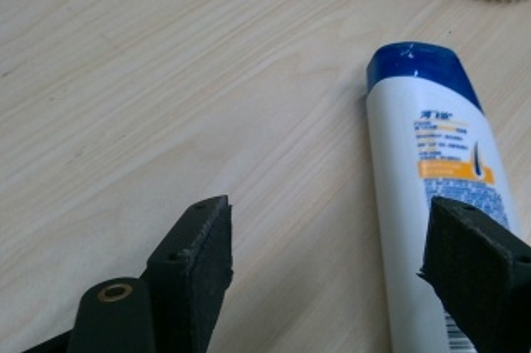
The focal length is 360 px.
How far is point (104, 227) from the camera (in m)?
0.155
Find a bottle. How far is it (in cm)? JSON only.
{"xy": [436, 159], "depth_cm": 14.4}
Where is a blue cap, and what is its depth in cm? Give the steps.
Position in the image: (421, 60)
Edge pixels: (370, 62), (468, 79)
Span in the image = sqrt((468 - 370)^2 + (79 - 62)^2) = 99 px
Actual span ≈ 4.6 cm
Depth = focal length * actual span / span in the image = 360 * 4.6 / 99 = 16.7 cm
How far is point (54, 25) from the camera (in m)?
0.187
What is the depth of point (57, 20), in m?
0.188
